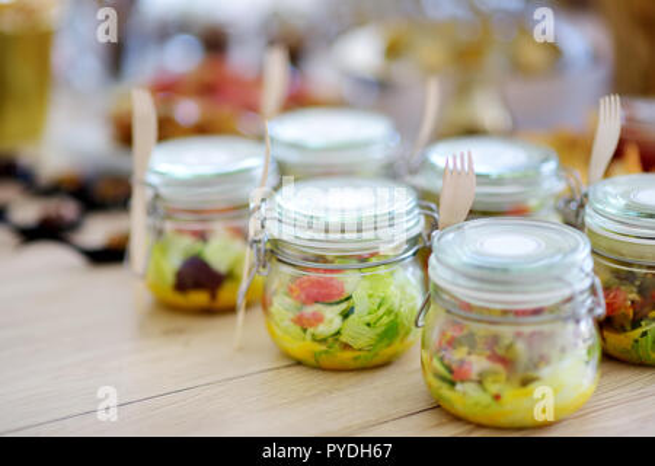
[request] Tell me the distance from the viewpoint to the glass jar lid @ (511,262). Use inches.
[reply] Somewhere near 26.0 inches.
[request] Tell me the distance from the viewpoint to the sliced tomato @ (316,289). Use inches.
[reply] Somewhere near 28.7 inches.
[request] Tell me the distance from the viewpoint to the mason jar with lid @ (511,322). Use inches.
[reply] Somewhere near 26.1 inches.
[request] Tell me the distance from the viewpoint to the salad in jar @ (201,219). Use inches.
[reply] Somewhere near 32.3 inches.
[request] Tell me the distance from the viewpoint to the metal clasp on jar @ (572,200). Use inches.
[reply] Somewhere near 31.3 inches.
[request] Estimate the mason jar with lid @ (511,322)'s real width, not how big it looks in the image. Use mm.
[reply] Around 94 millimetres, I'd say.
